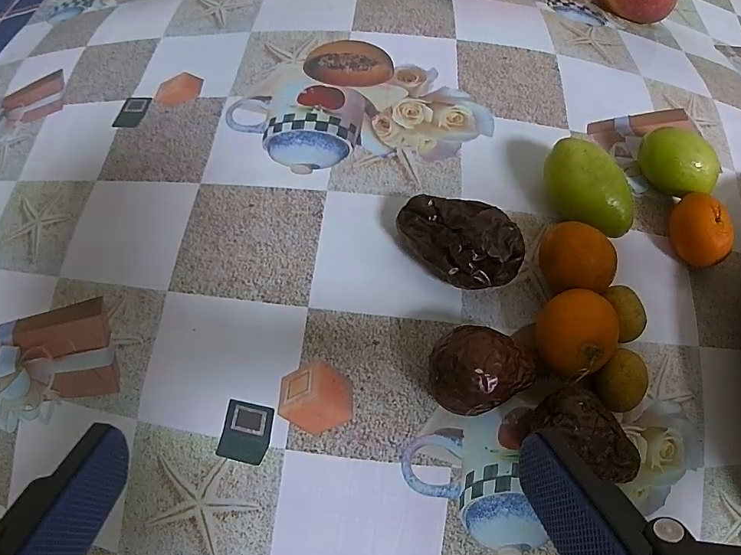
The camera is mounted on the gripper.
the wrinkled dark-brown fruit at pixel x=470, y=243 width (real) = 3.7 centimetres
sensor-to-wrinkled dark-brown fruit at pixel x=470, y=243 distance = 18.3 centimetres
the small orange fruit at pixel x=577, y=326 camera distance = 16.5 centimetres
